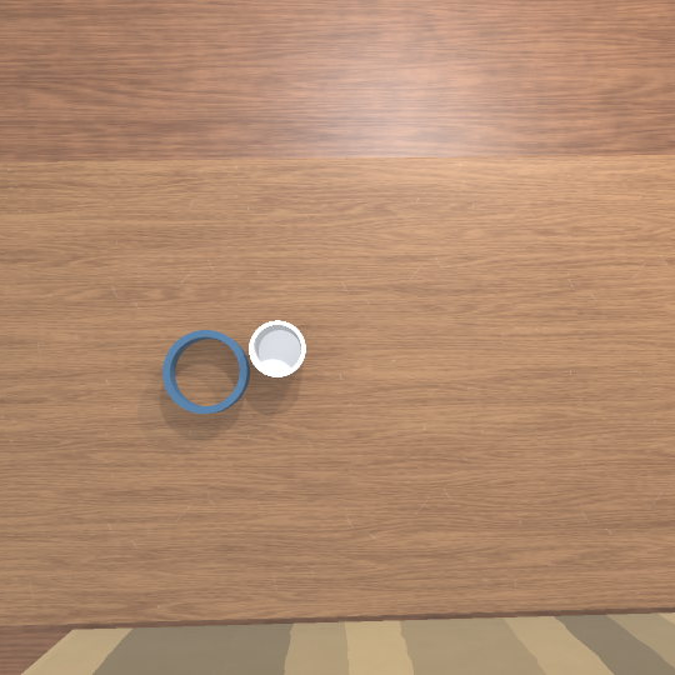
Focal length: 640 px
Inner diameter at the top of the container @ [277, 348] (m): 0.053
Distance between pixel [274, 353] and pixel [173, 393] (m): 0.118
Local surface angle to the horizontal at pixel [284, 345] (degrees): 0
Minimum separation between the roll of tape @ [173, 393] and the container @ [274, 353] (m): 0.007
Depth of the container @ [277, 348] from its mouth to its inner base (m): 0.031
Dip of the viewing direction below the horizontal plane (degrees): 84
